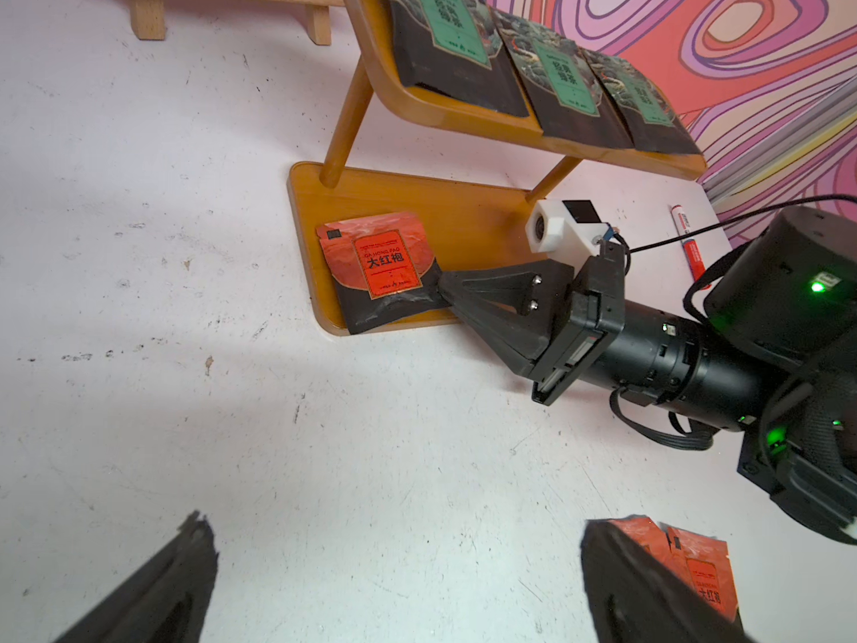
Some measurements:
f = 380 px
[INFO] the orange bag breadth: 2.9 inches.
[INFO] range to the orange bag: 10.7 inches.
[INFO] true distance the orange bag at (382, 266) to the shelf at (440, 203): 4.5 inches.
